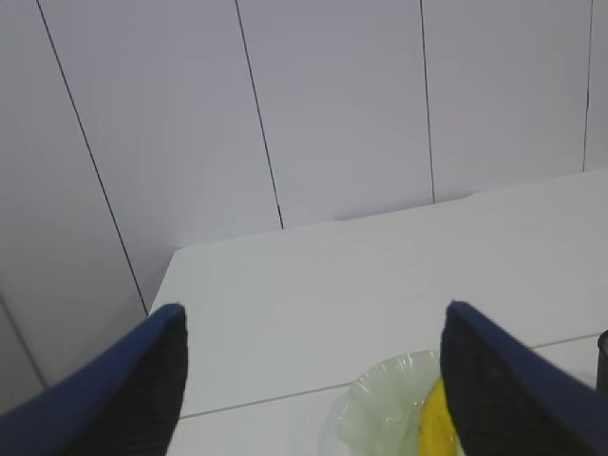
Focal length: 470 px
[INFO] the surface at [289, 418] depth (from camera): 617 millimetres
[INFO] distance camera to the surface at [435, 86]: 1099 millimetres
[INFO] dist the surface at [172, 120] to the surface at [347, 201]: 469 millimetres
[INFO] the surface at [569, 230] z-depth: 962 millimetres
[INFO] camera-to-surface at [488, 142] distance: 1168 millimetres
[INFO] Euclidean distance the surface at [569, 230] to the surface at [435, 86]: 428 millimetres
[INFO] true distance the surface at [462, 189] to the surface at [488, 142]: 134 millimetres
